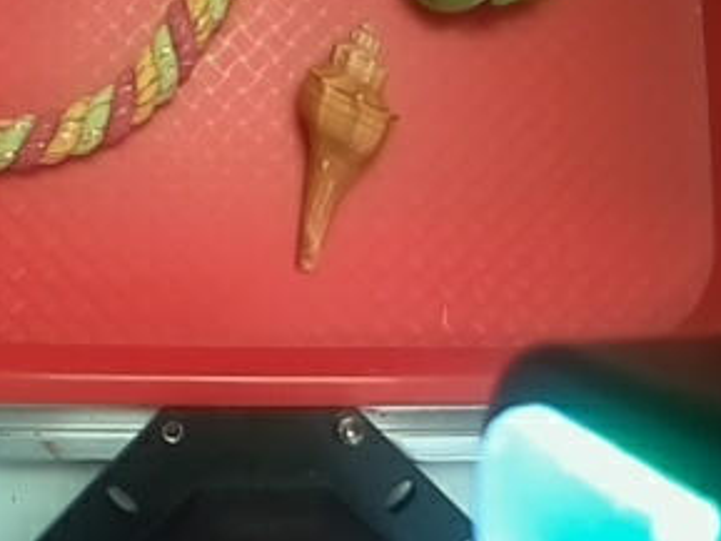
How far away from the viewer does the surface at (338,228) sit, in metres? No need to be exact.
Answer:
Depth: 0.30 m.
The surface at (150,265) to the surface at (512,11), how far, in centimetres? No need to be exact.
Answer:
About 16 cm.
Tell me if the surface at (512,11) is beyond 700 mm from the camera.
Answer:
No
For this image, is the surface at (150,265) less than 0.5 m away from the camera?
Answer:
Yes
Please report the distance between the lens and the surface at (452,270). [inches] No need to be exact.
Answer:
The depth is 12 in.
